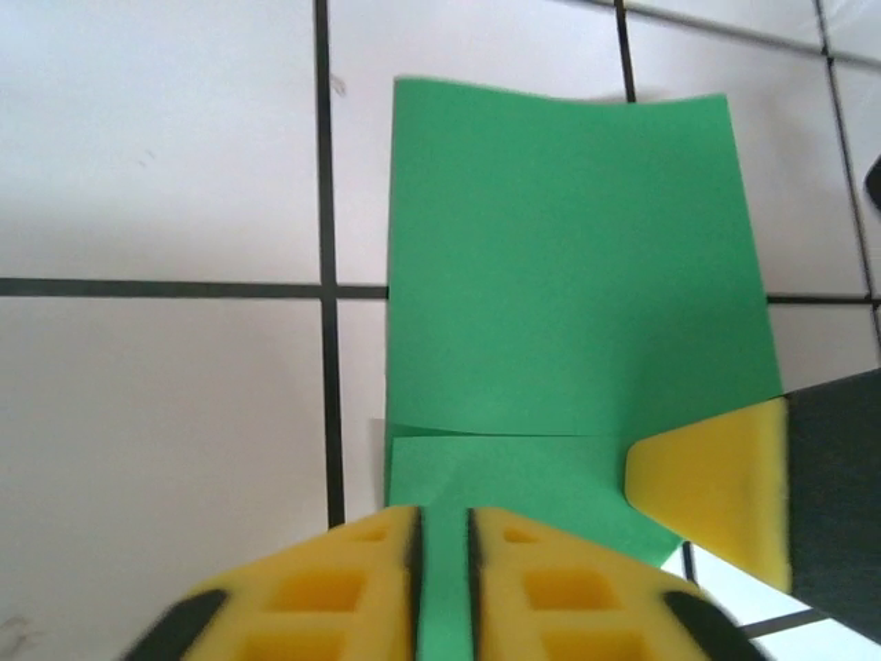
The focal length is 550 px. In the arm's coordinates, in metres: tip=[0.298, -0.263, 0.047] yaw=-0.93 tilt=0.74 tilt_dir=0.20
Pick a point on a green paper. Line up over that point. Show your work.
Green paper: at (558, 481)
Going straight down, the gripper lands at: (385, 506)
Offset right in the picture ≈ 0.046 m
Offset up in the picture ≈ 0.005 m
Picture right, in the arm's axes = (cos(yaw), sin(yaw)) = (cos(-0.93), sin(-0.93)) = (0.598, -0.802)
Picture up, in the arm's axes = (-sin(yaw), cos(yaw)) = (0.802, 0.598)
Move = offset right × picture right + offset up × picture up = 0.046 × (0.598, -0.802) + 0.005 × (0.802, 0.598) = (0.032, -0.034) m
Target = tip + move = (0.298, -0.263) + (0.032, -0.034) = (0.330, -0.297) m
Distance to move = √(0.032² + (-0.034)²) = 0.047 m
Already lined up (within 0.02 m)? 0.047 ≥ 0.02, so no
